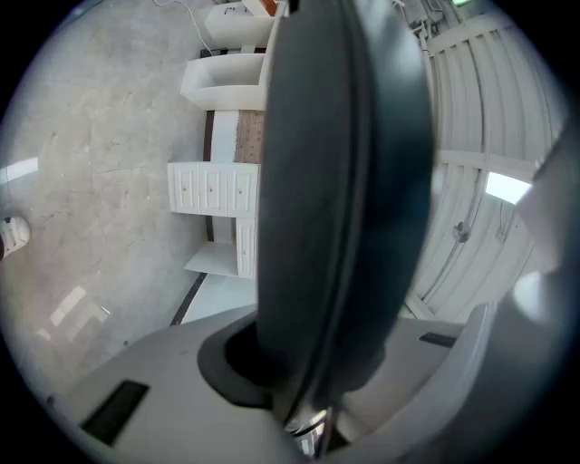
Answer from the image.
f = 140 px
Prompt: What depth would a depth sensor at the camera report for pixel (x=227, y=207)?
[A] 193.9 centimeters [B] 92.9 centimeters [C] 134.2 centimeters
Response: B

Prompt: Note to self: check how much farther pixel (x=192, y=257) is from the camera than pixel (x=245, y=199).
[A] 40.4 centimeters [B] 61.0 centimeters
Response: A

Prompt: How far from the camera would you say pixel (x=208, y=170) is?
[A] 81.6 centimeters [B] 48.2 centimeters [C] 28.5 centimeters [D] 16.8 centimeters
Response: A

Prompt: Can you see whether pixel (x=243, y=179) or pixel (x=190, y=143) is farther from the camera?
[A] pixel (x=243, y=179) [B] pixel (x=190, y=143)
Response: B

Prompt: In this picture, how far from the camera is pixel (x=211, y=146)?
[A] 379.2 centimeters [B] 666.1 centimeters [C] 215.9 centimeters [D] 122.9 centimeters
Response: D

Prompt: Estimate the distance that separates pixel (x=192, y=257) and pixel (x=211, y=146).
[A] 87.0 centimeters [B] 124.2 centimeters
Response: B

